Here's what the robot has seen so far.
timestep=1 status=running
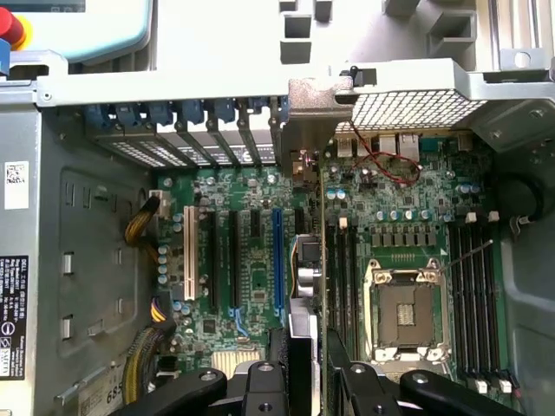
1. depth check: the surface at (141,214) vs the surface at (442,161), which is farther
surface at (442,161)
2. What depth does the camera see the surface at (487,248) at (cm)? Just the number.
31
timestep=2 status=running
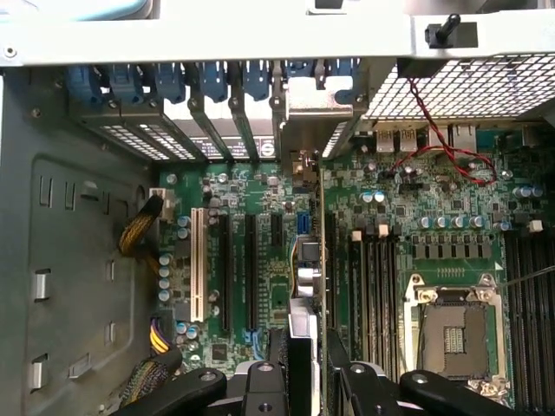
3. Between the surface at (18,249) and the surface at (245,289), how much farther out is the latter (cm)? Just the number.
12
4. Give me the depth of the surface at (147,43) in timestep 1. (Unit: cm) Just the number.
36
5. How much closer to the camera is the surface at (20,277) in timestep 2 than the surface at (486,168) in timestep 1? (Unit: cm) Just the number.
18
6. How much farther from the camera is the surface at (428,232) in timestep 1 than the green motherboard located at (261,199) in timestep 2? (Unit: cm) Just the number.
4
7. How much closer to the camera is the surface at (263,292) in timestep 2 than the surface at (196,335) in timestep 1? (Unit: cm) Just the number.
5
